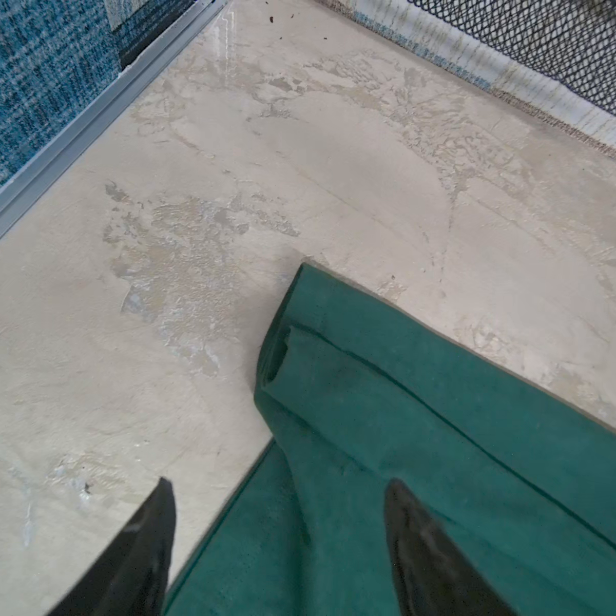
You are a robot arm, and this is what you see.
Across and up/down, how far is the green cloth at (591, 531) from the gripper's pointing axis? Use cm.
right by 18.5 / down by 11.7
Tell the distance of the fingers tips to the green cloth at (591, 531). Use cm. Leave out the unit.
22.7
